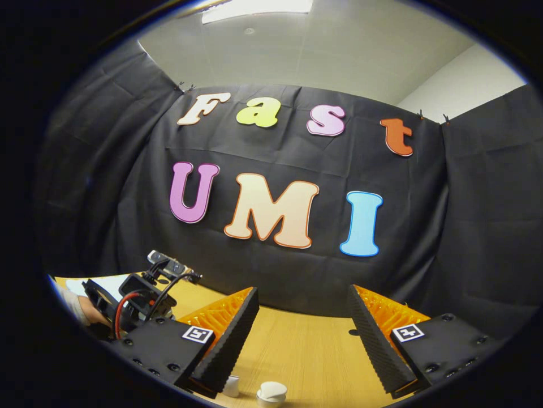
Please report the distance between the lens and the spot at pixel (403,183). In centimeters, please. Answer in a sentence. The estimated depth of the spot at pixel (403,183) from the camera is 70.6 centimeters.
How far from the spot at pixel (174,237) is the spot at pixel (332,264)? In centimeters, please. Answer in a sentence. The spot at pixel (332,264) and the spot at pixel (174,237) sit about 77.7 centimeters from each other.
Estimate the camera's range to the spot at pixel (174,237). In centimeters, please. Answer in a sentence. The estimated depth of the spot at pixel (174,237) from the camera is 82.6 centimeters.
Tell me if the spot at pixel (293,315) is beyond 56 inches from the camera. no
